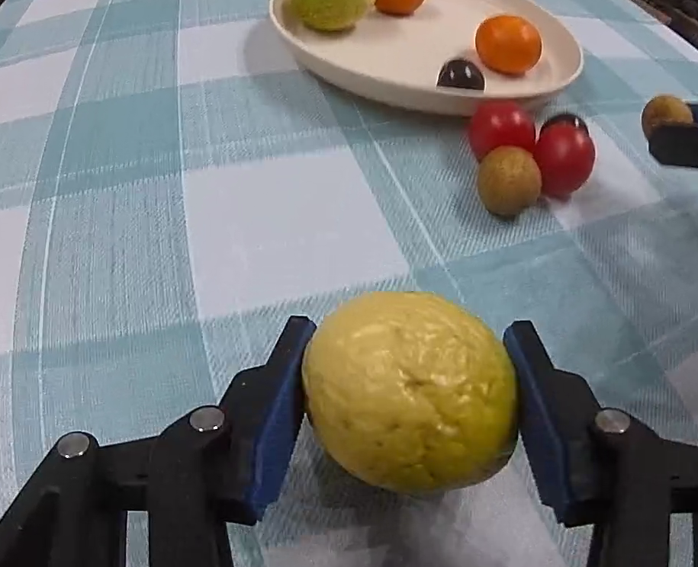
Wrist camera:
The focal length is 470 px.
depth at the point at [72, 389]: 15 cm
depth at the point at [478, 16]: 34 cm
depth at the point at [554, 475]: 7 cm
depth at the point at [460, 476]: 9 cm
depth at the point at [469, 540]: 13 cm
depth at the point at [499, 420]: 9 cm
